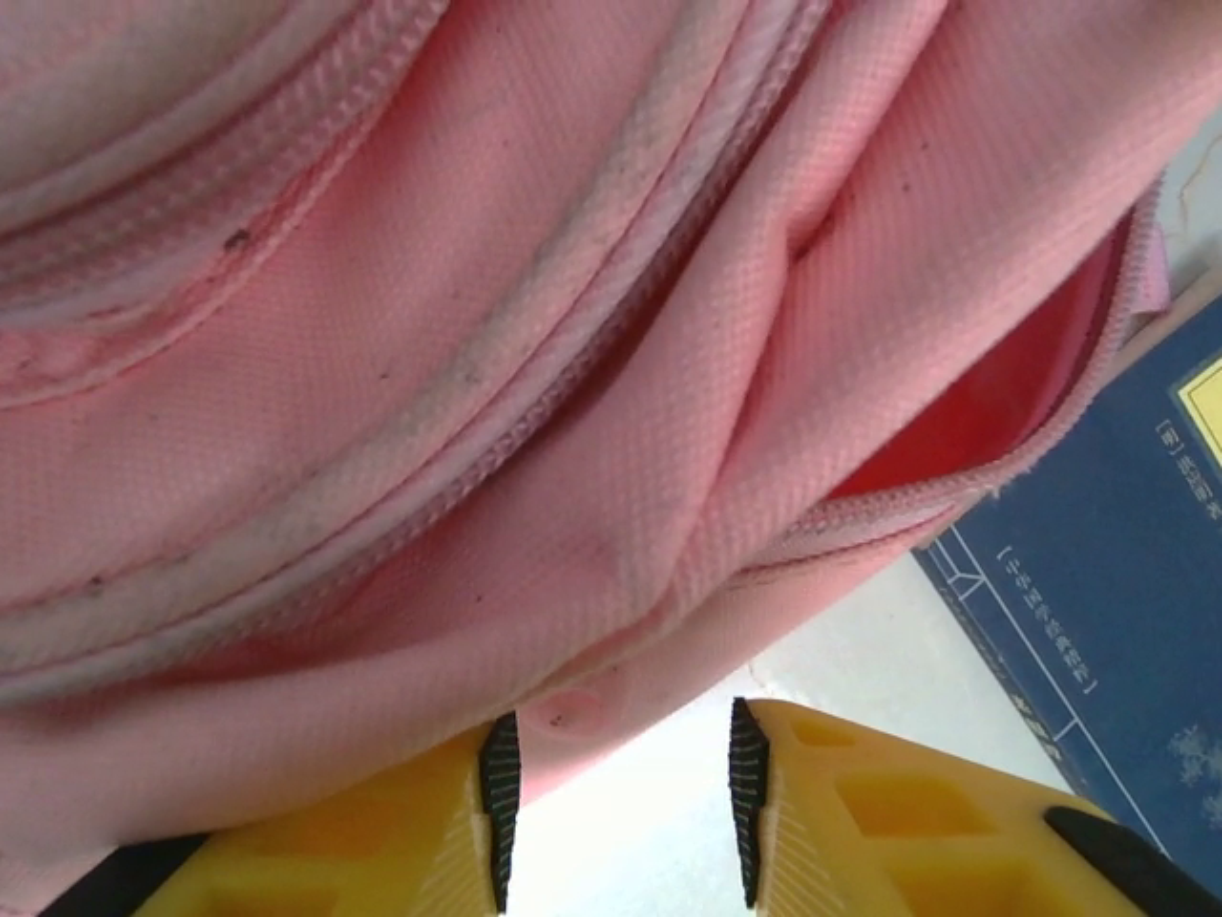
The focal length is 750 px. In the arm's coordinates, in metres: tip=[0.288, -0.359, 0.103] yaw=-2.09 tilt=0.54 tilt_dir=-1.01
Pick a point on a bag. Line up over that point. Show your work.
Bag: at (493, 472)
Going straight down, the gripper lands at: (527, 618)
Offset right in the image: about -0.018 m
Offset up in the image: about 0.033 m
Image right, in the arm's axes = (cos(yaw), sin(yaw)) = (cos(-2.09), sin(-2.09)) = (-0.496, -0.868)
Image up, in the arm's axes = (-sin(yaw), cos(yaw)) = (0.868, -0.496)
Move = offset right * image right + offset up * image up = -0.018 * (-0.496, -0.868) + 0.033 * (0.868, -0.496) = (0.038, -0.001) m
New position = tip + move = (0.288, -0.359) + (0.038, -0.001) = (0.326, -0.360) m
Distance to move = sqrt(0.038^2 + (-0.001)^2) = 0.038 m
Lined up to begin with (within 0.02 m)? 0.038 >= 0.02, so no
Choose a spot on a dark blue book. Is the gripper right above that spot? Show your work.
Dark blue book: at (1079, 577)
Going straight down, the gripper lands at: (527, 618)
Offset right in the image: about 0.149 m
Offset up in the image: about 0.003 m
Image right, in the arm's axes = (cos(yaw), sin(yaw)) = (cos(-2.09), sin(-2.09)) = (-0.496, -0.868)
Image up, in the arm's axes = (-sin(yaw), cos(yaw)) = (0.868, -0.496)
Move = offset right * image right + offset up * image up = 0.149 * (-0.496, -0.868) + 0.003 * (0.868, -0.496) = (-0.071, -0.131) m
New position = tip + move = (0.288, -0.359) + (-0.071, -0.131) = (0.217, -0.490) m
Distance to move = sqrt((-0.071)^2 + (-0.131)^2) = 0.149 m
Lined up (within 0.02 m)? 0.149 >= 0.02, so no
